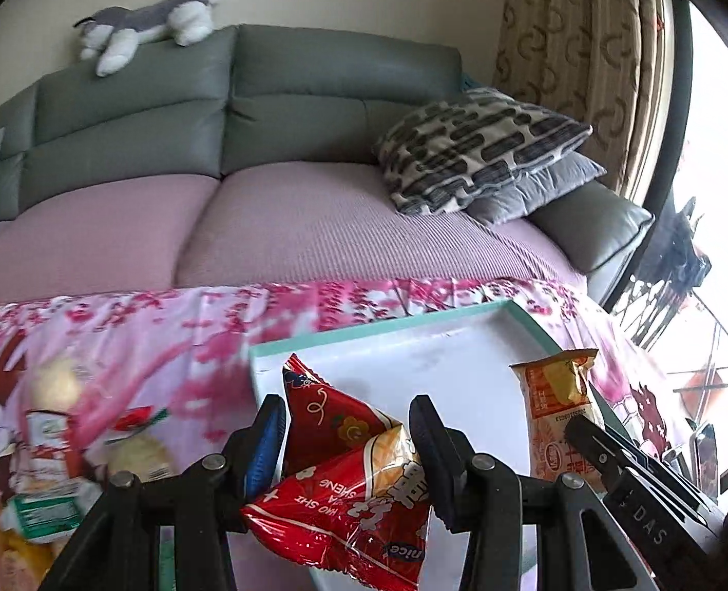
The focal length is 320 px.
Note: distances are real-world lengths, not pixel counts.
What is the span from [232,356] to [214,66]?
0.943 m

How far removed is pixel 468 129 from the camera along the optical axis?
1.659ft

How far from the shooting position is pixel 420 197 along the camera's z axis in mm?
532

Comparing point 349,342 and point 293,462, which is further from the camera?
point 349,342

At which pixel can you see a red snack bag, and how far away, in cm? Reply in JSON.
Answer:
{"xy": [346, 488], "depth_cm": 7.2}

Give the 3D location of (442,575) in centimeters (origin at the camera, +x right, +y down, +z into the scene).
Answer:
(5.4, 17.4, 13.6)

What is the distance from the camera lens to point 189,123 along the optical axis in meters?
0.697

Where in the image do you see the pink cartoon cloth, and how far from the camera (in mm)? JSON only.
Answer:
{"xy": [140, 322], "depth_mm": 262}

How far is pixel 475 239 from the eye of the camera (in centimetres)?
51.8

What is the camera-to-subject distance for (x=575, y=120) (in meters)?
0.807

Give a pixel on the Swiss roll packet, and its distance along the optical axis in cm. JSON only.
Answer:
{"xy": [558, 415], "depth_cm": 15.3}

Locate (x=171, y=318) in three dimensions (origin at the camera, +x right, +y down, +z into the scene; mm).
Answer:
(-196, 21, 279)

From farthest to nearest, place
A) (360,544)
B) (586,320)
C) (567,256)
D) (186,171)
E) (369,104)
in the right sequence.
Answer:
(369,104)
(186,171)
(567,256)
(586,320)
(360,544)

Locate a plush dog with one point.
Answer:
[151, 18]

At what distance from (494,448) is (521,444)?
30mm

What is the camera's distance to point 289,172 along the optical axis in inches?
27.31

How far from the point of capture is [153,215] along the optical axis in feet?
1.637

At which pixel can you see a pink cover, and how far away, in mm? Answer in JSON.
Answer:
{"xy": [294, 210], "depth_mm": 508}

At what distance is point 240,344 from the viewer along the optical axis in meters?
0.270

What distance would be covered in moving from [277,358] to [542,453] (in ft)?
0.665

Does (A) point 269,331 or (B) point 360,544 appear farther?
(A) point 269,331

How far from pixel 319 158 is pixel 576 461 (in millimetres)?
870
